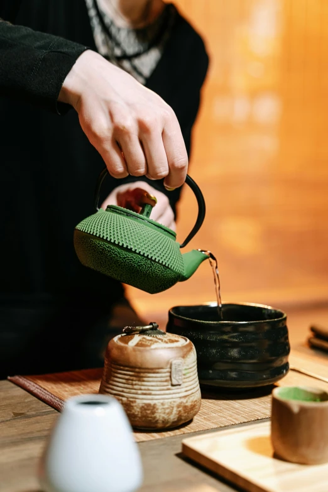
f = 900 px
<question>Order the tea caddy lid and the spot at (227, 311) by distance to the camera: which is closest?</question>
<answer>It's the tea caddy lid.</answer>
<question>Depth to the black ceramic tea bowl, please.</question>
<answer>The black ceramic tea bowl sits about 91.8 cm away.</answer>
<question>What's the depth of the spot at (119, 364) in this frame?</question>
<answer>The depth is 83.7 cm.</answer>
<question>What's the range from the camera to the spot at (116, 168)?</question>
<answer>Its depth is about 91.3 cm.</answer>
